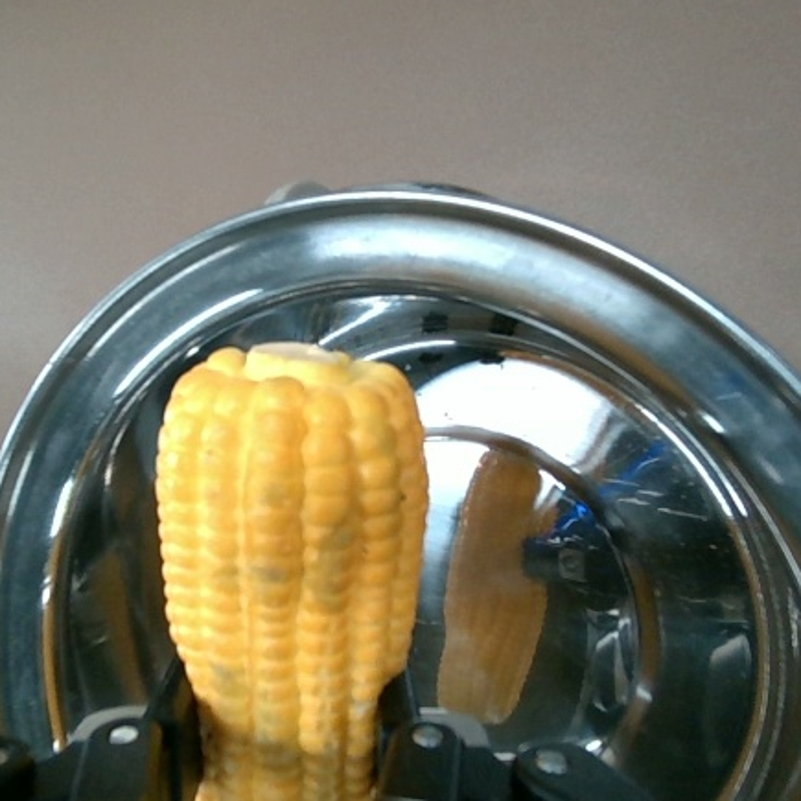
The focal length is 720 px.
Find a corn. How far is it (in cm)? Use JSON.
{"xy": [286, 531], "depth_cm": 11.3}
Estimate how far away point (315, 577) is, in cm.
11.6
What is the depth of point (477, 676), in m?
0.26
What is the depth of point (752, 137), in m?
0.24
